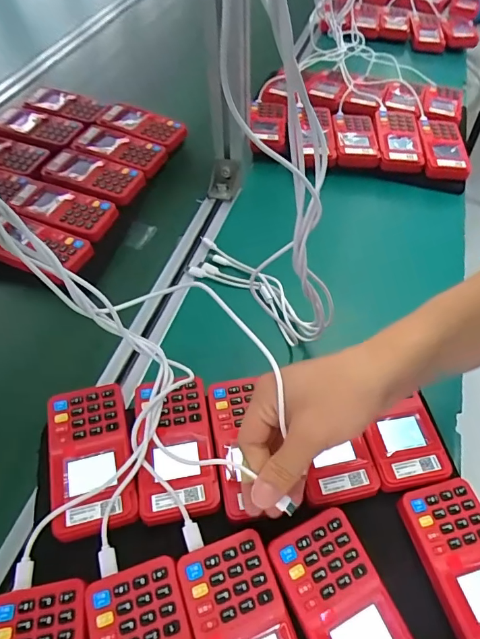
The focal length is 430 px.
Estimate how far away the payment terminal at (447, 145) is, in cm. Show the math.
Endpoints: (443, 120), (443, 180)
True size ≈ 8.9 cm
Size in pixels = 180 − 120 = 60 px
Depth = focal length × true size / size in pixels = 430 × 8.9 / 60 = 63.8 cm
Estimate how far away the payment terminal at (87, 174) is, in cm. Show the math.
Endpoints: (48, 162), (139, 193)
True size ≈ 12.2 cm
Size in pixels = √((139 − 48)² + (193 − 162)²) = 96 px
Depth = focal length × true size / size in pixels = 430 × 12.2 / 96 = 54.6 cm
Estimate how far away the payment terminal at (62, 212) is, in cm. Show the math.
Endpoints: (10, 178), (118, 212)
True size ≈ 13.5 cm
Size in pixels = √((118 − 10)² + (212 − 178)²) = 113 px
Depth = focal length × true size / size in pixels = 430 × 13.5 / 113 = 51.4 cm
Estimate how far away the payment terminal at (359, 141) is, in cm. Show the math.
Endpoints: (356, 115), (356, 169)
True size ≈ 8.0 cm
Size in pixels = 169 − 115 = 54 px
Depth = focal length × true size / size in pixels = 430 × 8.0 / 54 = 63.7 cm
